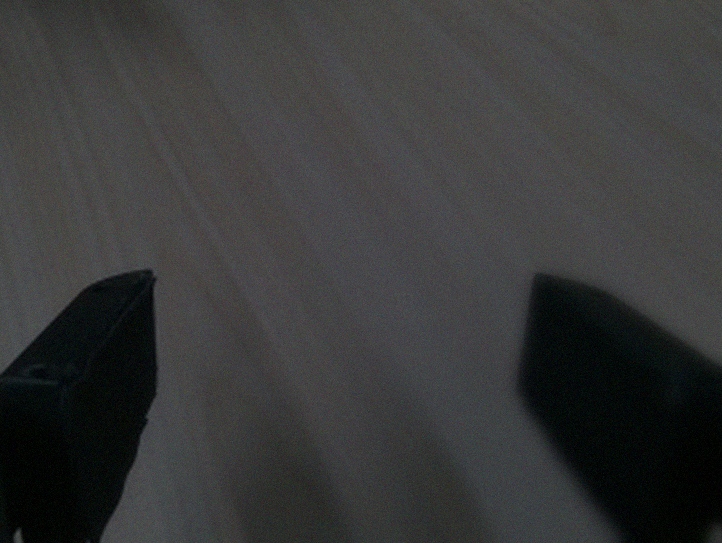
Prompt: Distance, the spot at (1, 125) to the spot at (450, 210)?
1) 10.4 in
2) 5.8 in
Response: 2

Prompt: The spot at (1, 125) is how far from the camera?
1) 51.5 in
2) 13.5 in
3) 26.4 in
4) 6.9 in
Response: 4

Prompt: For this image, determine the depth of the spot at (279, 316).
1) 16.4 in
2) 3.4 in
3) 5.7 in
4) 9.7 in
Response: 3

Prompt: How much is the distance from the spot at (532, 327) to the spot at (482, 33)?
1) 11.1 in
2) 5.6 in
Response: 2

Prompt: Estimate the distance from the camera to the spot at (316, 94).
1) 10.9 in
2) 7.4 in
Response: 2

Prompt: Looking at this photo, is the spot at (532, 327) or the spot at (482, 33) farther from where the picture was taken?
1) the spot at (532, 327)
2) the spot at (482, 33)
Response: 2

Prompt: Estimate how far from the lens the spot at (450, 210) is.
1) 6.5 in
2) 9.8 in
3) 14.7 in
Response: 1

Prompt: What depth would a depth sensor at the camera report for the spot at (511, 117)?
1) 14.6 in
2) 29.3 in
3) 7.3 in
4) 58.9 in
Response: 3

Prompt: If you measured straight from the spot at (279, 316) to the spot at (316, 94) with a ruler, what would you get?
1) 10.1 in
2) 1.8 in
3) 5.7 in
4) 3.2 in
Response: 4

